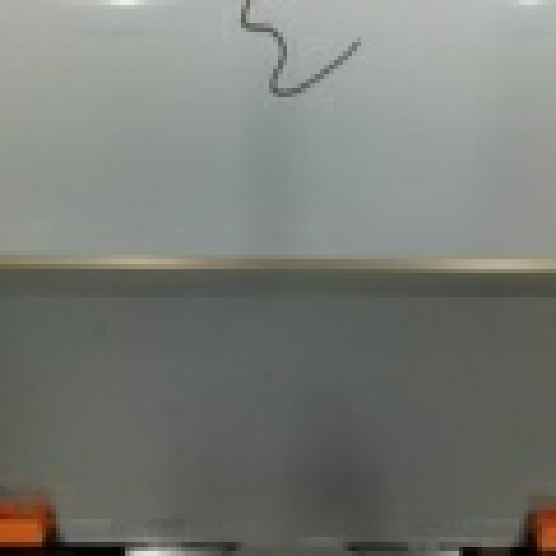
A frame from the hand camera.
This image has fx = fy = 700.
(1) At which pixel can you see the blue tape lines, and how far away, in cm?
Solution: No blue tape lines visible
